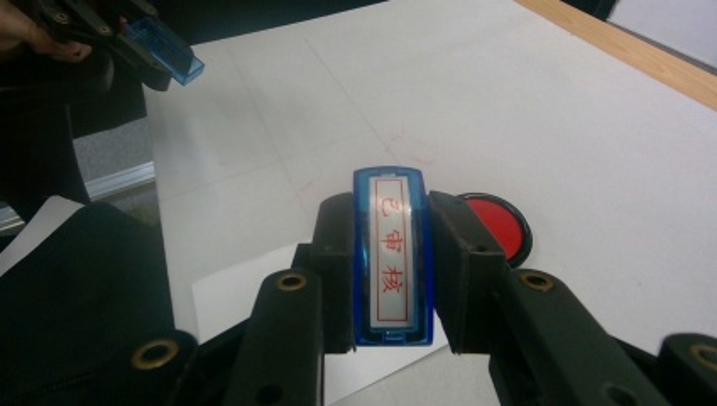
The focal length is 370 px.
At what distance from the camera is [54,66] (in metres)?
0.322

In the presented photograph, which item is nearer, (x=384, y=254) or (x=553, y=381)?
(x=553, y=381)

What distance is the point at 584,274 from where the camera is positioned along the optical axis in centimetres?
24.7

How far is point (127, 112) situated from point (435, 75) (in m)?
1.296

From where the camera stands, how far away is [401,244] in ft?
0.287

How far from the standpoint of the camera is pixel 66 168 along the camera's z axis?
1.249ft

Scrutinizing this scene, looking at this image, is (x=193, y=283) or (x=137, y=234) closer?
(x=193, y=283)

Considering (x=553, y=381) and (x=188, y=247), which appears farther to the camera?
(x=188, y=247)

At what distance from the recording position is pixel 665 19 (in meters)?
1.464

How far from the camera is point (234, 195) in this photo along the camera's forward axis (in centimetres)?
30.6

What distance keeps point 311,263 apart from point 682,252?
0.298 meters

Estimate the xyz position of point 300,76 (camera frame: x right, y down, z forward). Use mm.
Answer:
(-65, -141, 412)

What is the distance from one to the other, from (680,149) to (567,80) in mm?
125

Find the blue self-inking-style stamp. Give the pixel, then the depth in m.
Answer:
(389, 254), 0.087 m

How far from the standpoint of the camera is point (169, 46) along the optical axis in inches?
10.66

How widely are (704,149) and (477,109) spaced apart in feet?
0.636

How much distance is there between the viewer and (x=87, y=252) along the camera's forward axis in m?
0.296

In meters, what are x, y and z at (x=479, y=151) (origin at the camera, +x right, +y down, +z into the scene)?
(0.108, -0.045, 0.327)
